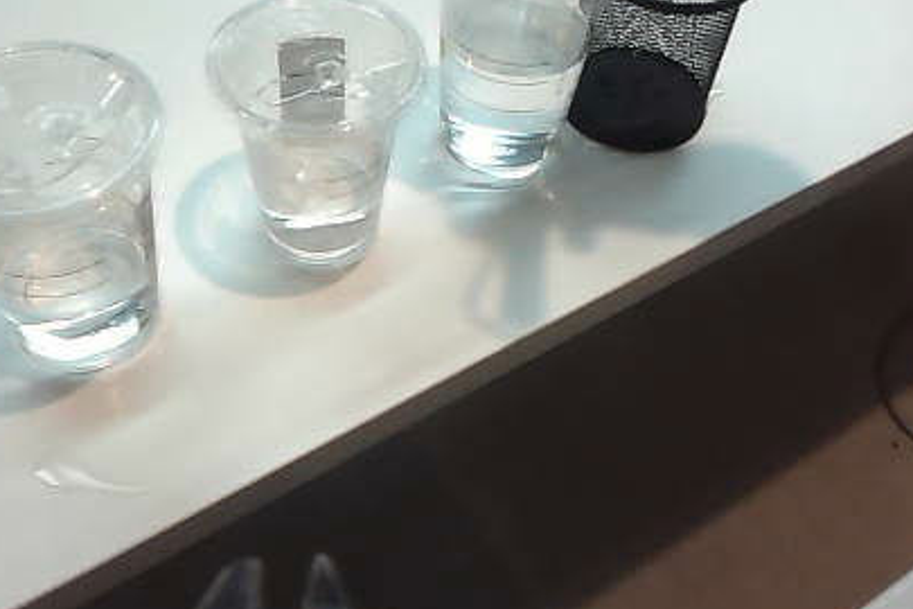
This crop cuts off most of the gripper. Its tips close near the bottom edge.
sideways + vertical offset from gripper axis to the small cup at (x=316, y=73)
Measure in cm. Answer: Left by 2.4 centimetres, then down by 9.3 centimetres
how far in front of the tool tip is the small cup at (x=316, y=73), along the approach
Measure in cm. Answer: Roughly 35.6 centimetres
